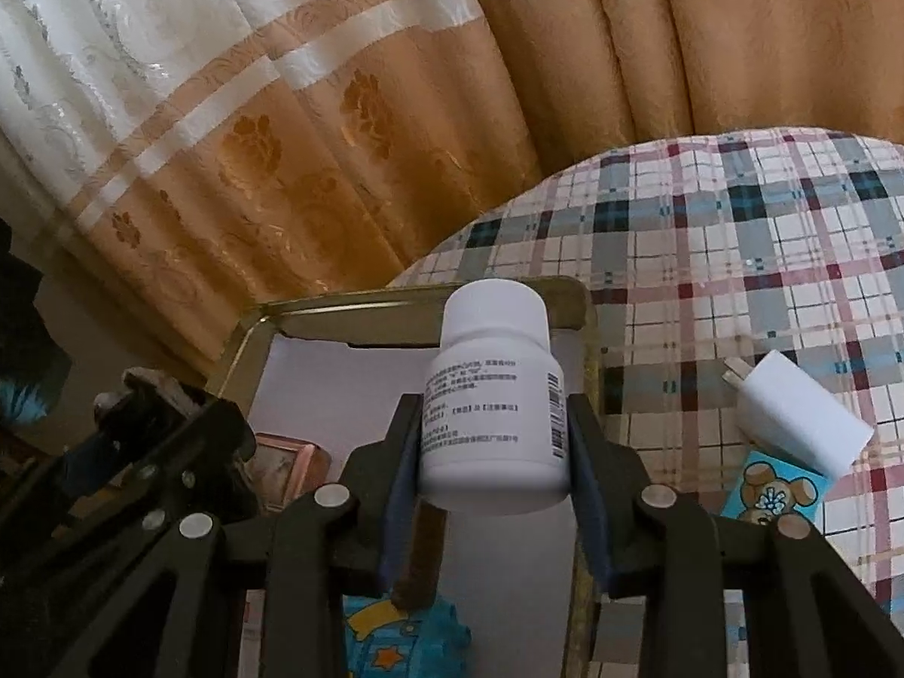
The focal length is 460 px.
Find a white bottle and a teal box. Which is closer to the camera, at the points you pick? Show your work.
White bottle: pixel (495, 440), depth ≈ 9.0 cm
Teal box: pixel (771, 487), depth ≈ 12.0 cm
Comparison: 9.0 < 12.0
Closer to the camera: white bottle
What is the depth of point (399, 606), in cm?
12.9
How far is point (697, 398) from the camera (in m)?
0.18
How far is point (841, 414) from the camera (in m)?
0.12
